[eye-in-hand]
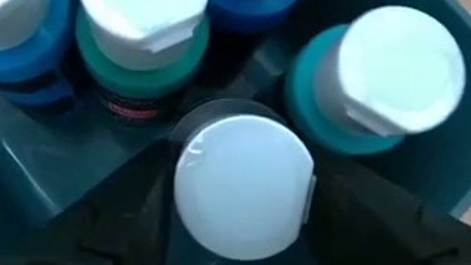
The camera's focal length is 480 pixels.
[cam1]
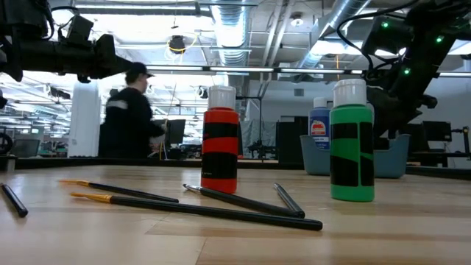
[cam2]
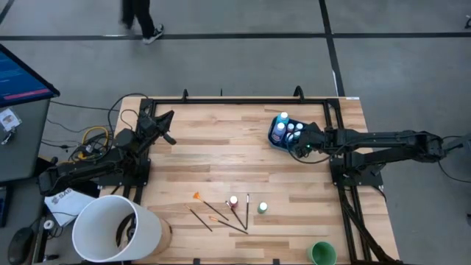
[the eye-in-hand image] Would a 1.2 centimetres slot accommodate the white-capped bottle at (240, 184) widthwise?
no
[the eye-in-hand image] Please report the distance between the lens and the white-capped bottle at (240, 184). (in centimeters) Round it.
The depth is 9 centimetres.
